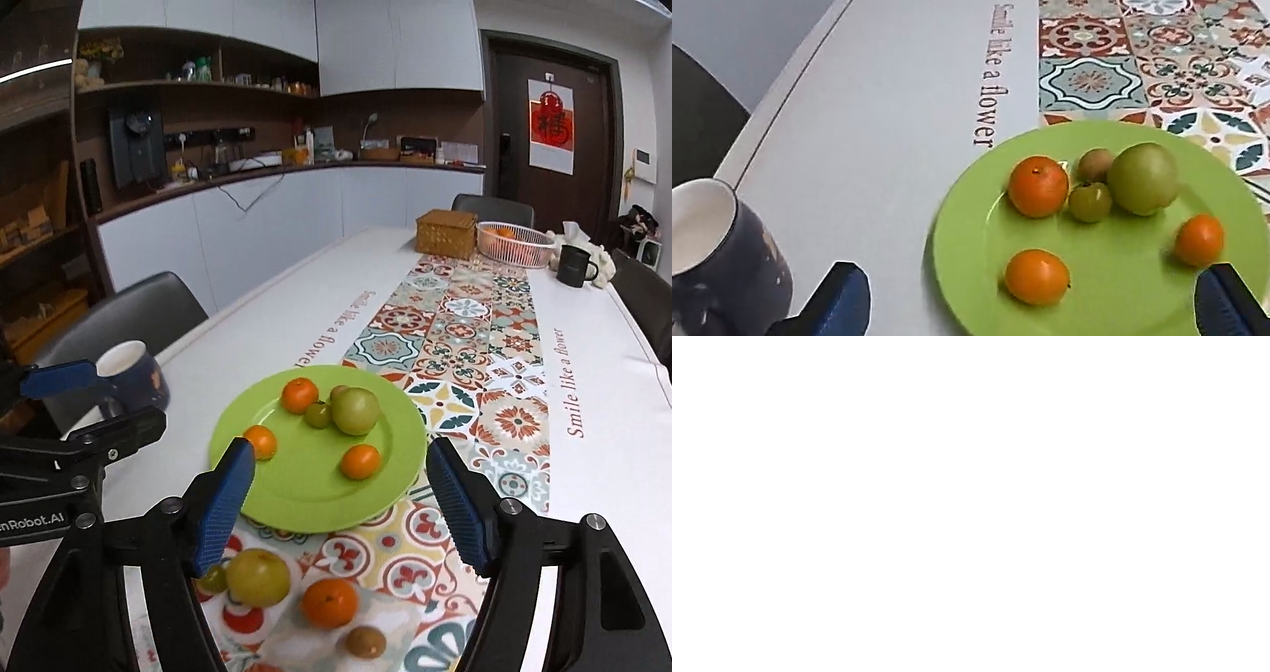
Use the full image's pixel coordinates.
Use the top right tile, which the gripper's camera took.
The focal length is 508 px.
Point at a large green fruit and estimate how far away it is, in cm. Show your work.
Position in the image: (1143, 179)
Edge pixels: (1111, 195), (1175, 164)
Size in pixels = sqrt((1175 - 1111)^2 + (195 - 164)^2) = 71 px
Actual size: about 4.7 cm
Distance from the camera = focal length * actual size / size in pixels = 508 * 4.7 / 71 = 33.6 cm
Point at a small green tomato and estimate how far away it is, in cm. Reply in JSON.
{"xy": [1090, 201], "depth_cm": 33.2}
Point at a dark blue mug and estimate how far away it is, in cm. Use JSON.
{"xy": [713, 265], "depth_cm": 22.9}
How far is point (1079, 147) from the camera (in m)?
0.39
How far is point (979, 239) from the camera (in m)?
0.33
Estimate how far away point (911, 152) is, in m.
0.42
